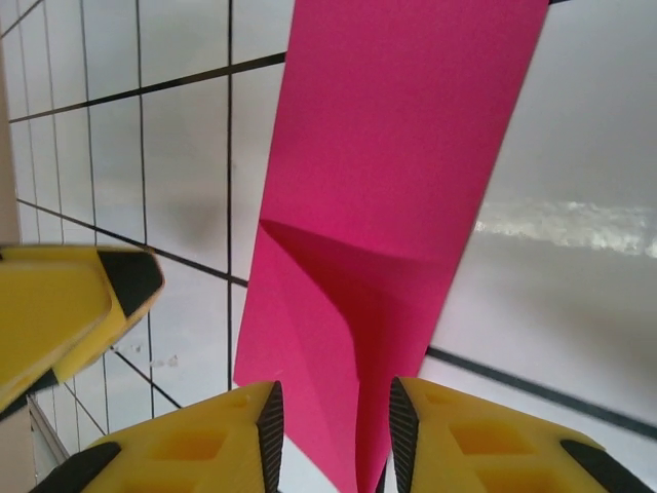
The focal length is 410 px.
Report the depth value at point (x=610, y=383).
98 mm

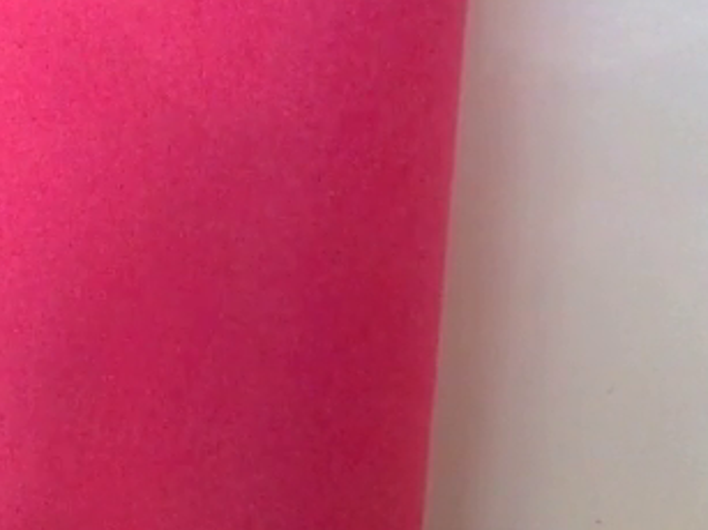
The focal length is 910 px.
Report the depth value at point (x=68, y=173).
79 mm

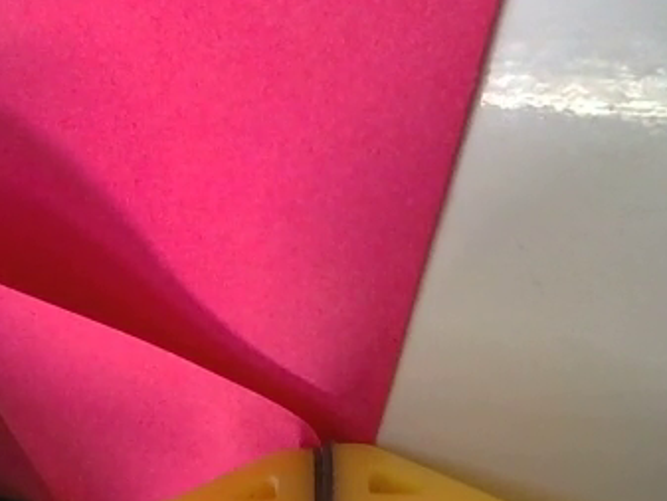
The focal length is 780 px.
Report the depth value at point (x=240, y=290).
97 mm

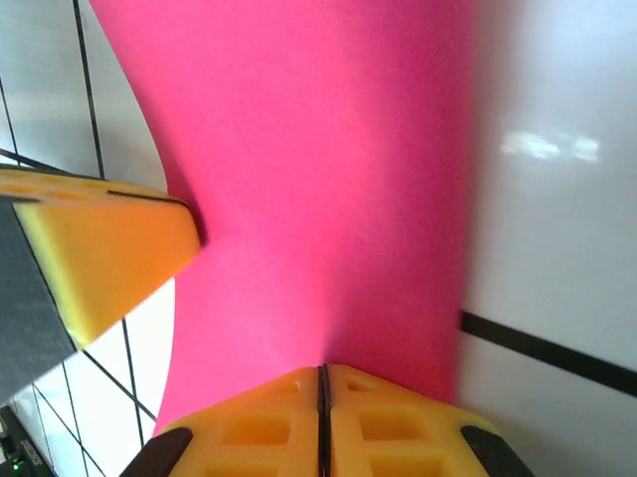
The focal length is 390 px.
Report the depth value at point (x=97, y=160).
145 mm

